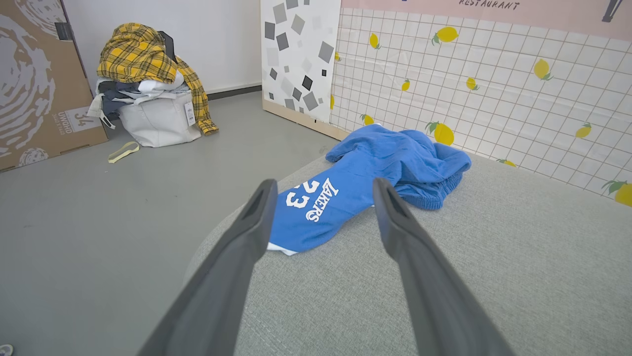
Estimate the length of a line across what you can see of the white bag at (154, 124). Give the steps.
Physical size ≈ 29.1 cm
Endpoints: (127, 130), (186, 117)
Size in pixels = √((186 − 127)² + (130 − 117)²) = 60 px
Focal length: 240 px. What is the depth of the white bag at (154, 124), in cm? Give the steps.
Distance = focal length × physical size / size in pixels = 240 × 29.1 / 60 = 116.4 cm
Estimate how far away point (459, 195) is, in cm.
35.2
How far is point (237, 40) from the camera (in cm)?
169.6
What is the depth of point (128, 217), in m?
0.80
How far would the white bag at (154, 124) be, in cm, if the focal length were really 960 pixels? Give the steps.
Distance = focal length × physical size / size in pixels = 960 × 29.1 / 60 = 465.6 cm
